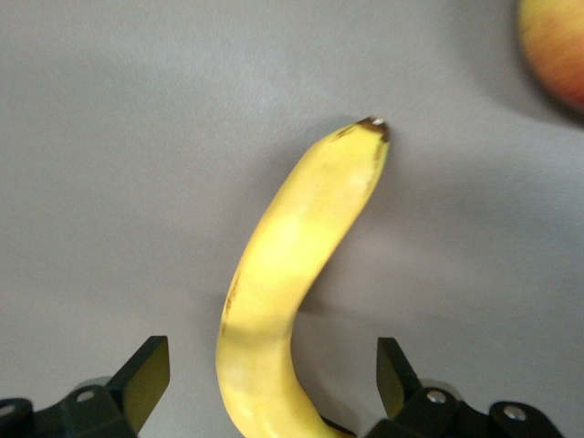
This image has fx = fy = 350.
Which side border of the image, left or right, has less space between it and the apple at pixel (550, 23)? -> right
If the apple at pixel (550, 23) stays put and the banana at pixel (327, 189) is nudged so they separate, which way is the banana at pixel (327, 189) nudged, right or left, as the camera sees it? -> left
